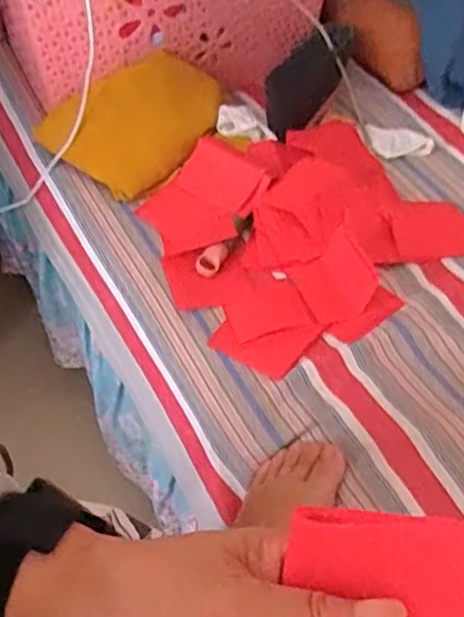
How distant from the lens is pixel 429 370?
0.643 m

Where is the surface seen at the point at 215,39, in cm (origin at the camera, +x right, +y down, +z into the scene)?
(-2.1, -32.5, 90.4)

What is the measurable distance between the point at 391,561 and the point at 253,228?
56.8 cm

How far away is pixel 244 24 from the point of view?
906 mm

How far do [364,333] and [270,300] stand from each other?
10.2cm

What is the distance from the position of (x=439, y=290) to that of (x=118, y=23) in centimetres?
47.5

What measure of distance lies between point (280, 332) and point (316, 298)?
0.056 m

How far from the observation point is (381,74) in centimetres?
94.9

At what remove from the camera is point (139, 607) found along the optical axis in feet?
0.676

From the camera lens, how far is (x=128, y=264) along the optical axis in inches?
30.78

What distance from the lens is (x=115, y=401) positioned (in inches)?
33.65

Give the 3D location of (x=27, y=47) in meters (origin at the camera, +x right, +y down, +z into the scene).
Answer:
(-0.238, -0.294, 0.843)

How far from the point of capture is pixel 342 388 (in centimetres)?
63.8

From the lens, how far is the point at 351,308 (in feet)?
2.250

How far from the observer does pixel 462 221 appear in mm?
762

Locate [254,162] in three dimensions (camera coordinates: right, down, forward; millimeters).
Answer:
(26, -155, 783)
